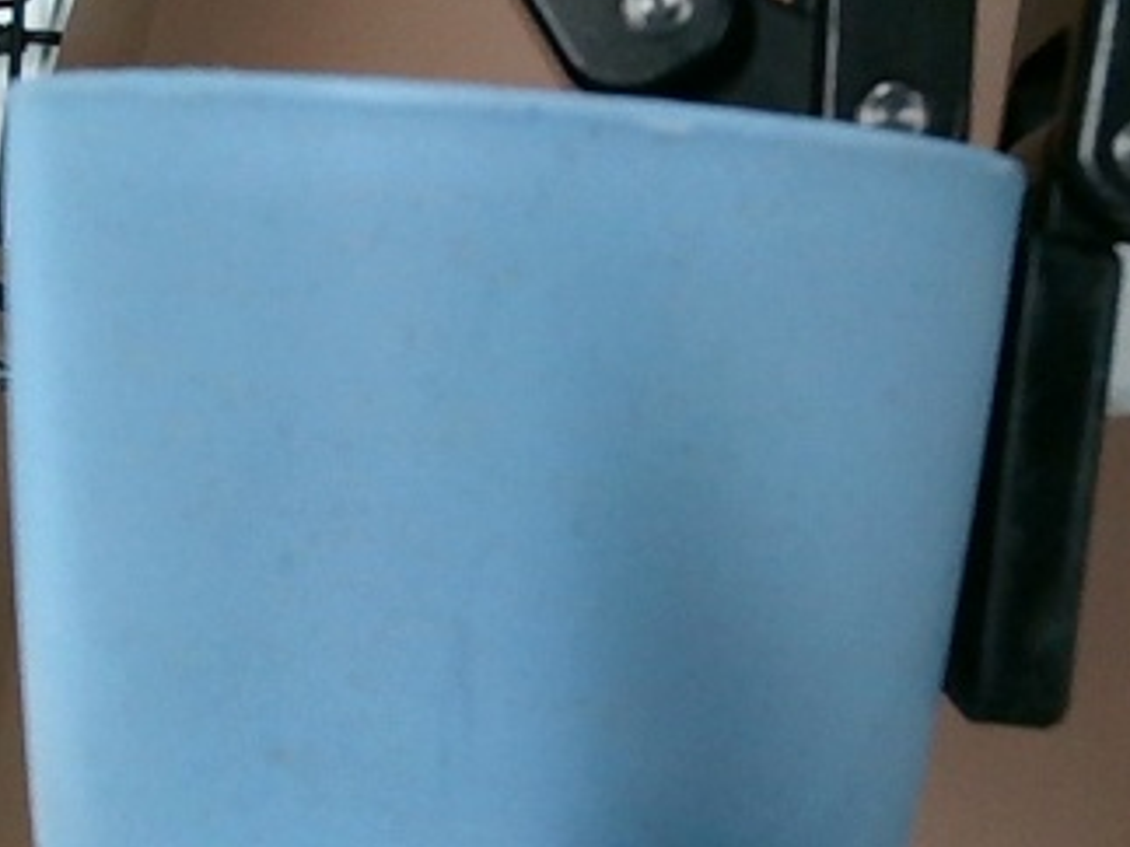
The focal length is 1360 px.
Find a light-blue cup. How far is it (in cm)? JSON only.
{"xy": [498, 449], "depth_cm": 7.3}
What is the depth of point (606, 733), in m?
0.078
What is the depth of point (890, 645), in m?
0.088
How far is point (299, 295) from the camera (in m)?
0.071
